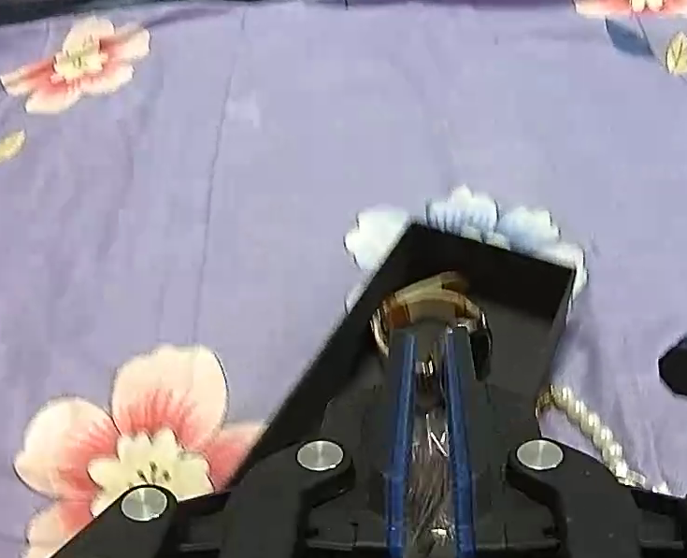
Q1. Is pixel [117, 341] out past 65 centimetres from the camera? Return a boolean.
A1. false

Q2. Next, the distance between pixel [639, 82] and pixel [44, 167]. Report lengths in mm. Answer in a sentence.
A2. A straight line from pixel [639, 82] to pixel [44, 167] would be 507 millimetres long.

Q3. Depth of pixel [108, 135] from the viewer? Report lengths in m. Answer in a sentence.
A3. Relative to the camera, pixel [108, 135] sits at a depth of 0.444 metres.

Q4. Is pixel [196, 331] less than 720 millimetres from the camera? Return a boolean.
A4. true

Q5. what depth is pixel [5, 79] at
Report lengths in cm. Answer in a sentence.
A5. The distance between the lens and pixel [5, 79] is 50.2 centimetres.

